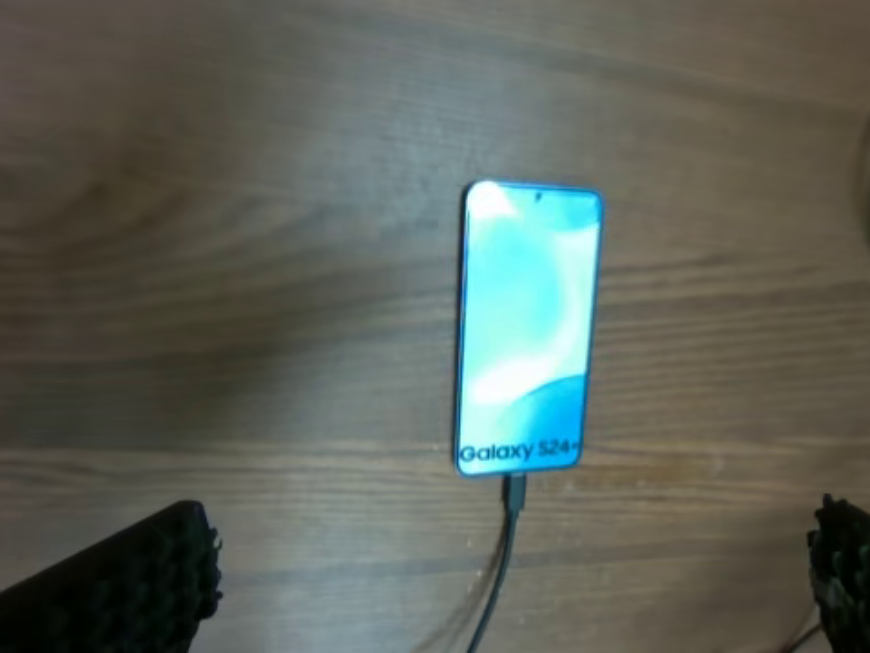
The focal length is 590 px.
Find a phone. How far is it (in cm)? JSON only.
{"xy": [530, 251], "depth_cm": 30.5}
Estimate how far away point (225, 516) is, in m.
0.30
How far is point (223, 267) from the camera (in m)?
0.27
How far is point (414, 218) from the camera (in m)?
0.29
